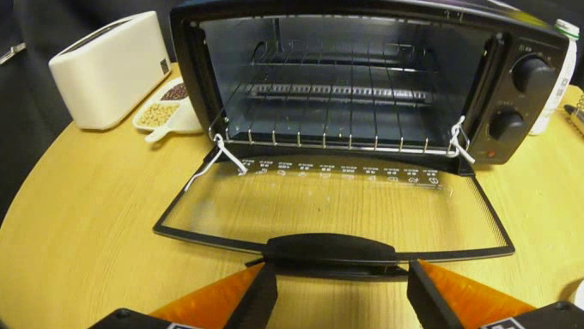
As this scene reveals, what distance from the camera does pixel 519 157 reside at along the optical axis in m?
0.271

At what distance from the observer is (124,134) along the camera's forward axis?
389 millimetres

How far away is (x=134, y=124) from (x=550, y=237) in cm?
57.7

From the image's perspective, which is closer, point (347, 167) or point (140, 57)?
point (347, 167)

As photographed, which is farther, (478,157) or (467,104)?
(478,157)

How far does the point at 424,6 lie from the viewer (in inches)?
5.89

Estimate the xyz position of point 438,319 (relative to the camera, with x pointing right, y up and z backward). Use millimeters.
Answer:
(54, -73, -85)

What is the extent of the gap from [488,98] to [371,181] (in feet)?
0.489

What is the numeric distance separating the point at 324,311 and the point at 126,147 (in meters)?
0.356

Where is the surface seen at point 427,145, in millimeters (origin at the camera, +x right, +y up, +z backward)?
(125, 20, -241)

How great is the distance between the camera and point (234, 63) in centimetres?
29.0

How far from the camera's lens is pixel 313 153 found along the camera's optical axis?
0.899ft

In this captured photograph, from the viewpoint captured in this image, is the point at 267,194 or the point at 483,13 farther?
the point at 267,194

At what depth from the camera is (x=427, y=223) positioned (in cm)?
23.5

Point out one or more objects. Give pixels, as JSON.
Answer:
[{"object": "round wooden table", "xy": [70, 236]}]

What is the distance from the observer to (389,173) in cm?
27.9

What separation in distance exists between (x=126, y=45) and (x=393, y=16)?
41.7 cm

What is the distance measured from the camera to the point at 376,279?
0.202 m
